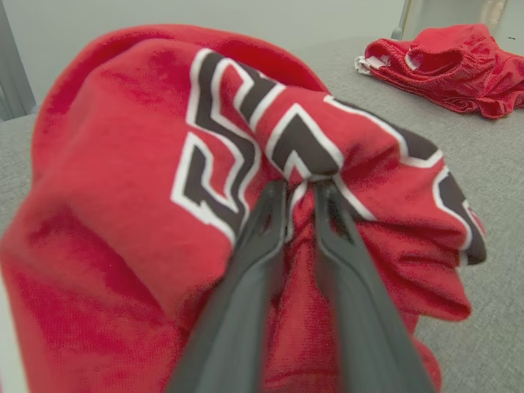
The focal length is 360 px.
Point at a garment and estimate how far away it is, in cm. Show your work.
Location: (452, 67)
Opposite edges: (439, 105), (472, 25)
Size in the image = sqrt((472 - 439)^2 + (105 - 25)^2) = 87 px
Real size ≈ 8.4 cm
Distance from the camera = focal length * real size / size in the image = 360 * 8.4 / 87 = 34.8 cm
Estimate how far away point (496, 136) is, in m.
0.323
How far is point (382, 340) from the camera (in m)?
0.061
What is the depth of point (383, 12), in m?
0.993
